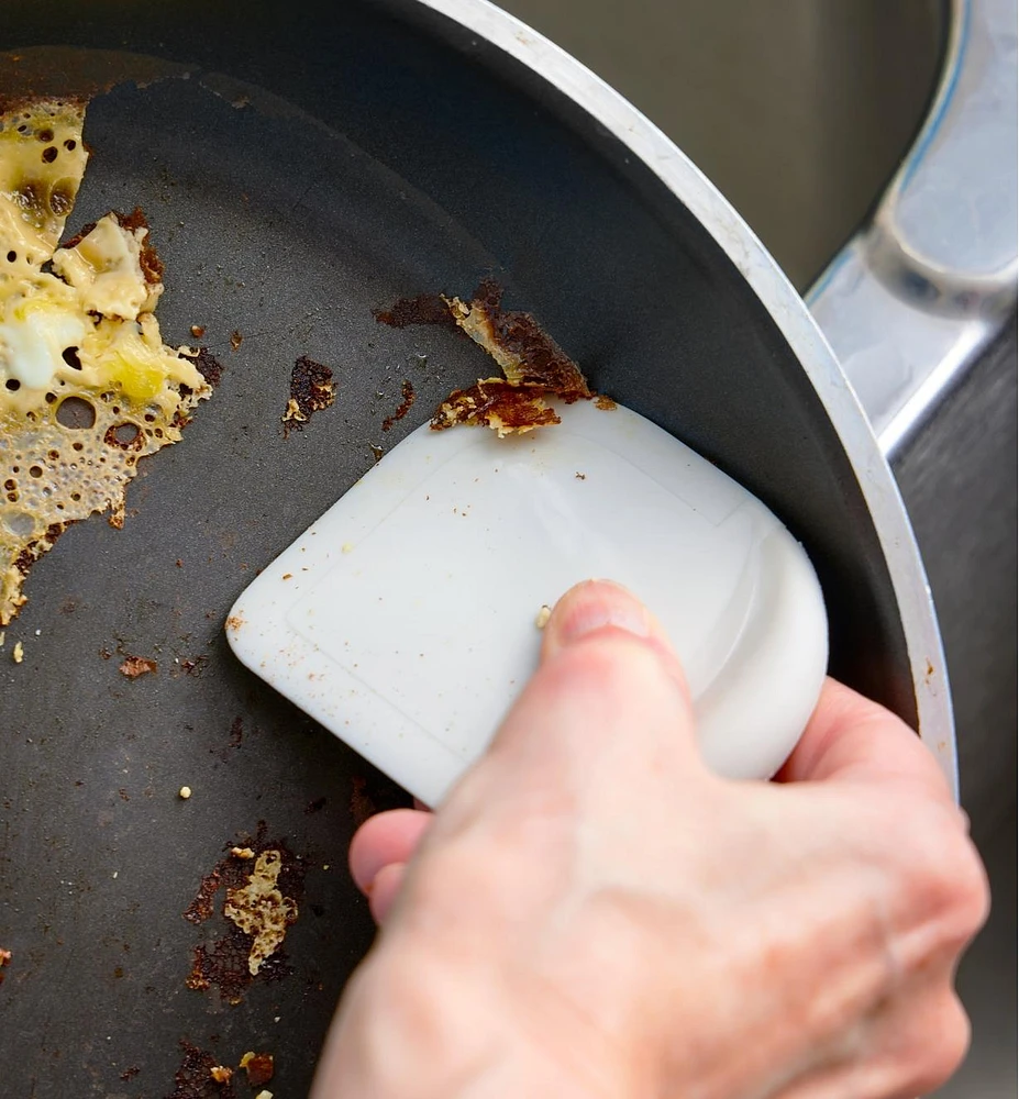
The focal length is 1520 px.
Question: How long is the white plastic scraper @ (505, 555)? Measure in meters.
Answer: 0.088 meters

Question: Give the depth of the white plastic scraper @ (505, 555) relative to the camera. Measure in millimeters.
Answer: 230 millimeters

